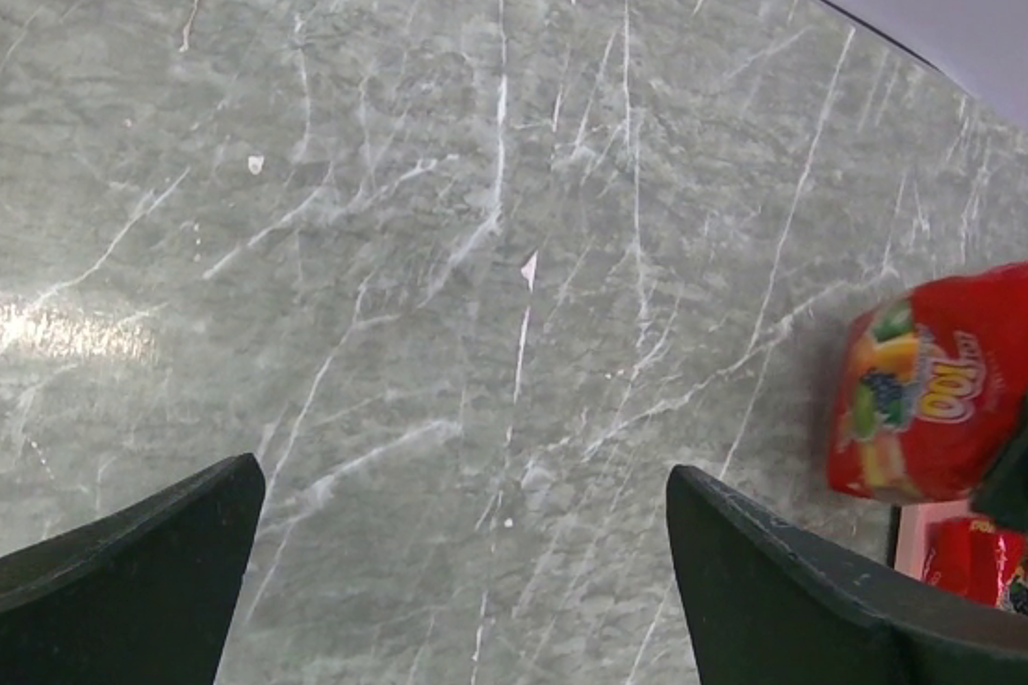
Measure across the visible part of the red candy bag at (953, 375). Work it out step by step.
Real span ≈ 13.8 cm
Edge pixels: (949, 500), (957, 277)
Apparent span = sqrt((957 - 949)^2 + (500 - 277)^2) = 223 px
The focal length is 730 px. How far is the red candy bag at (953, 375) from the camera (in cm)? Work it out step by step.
Distance from the camera = focal length * real span / apparent span = 730 * 13.8 / 223 = 45.2 cm
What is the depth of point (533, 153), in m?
0.473
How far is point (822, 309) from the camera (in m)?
0.592
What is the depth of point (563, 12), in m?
0.485
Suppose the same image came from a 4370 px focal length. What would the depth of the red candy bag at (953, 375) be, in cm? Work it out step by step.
Distance from the camera = focal length * real span / apparent span = 4370 * 13.8 / 223 = 270.4 cm
